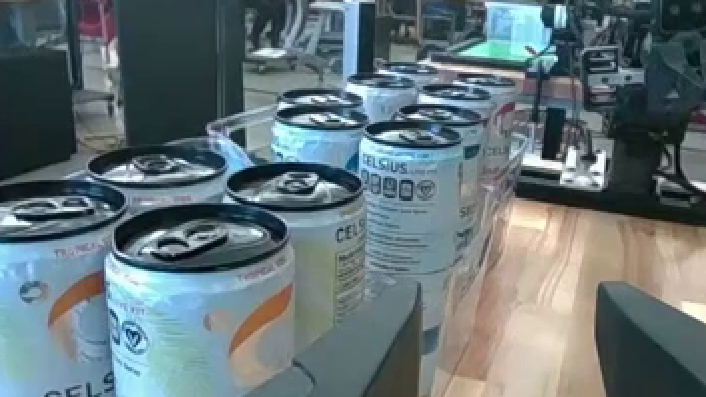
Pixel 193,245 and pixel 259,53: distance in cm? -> 532.3 centimeters
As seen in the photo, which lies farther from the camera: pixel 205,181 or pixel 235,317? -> pixel 205,181
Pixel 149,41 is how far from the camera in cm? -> 276.2 centimeters
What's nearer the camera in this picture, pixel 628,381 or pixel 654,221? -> pixel 628,381
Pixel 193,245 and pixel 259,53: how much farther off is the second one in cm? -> 515.0 centimeters
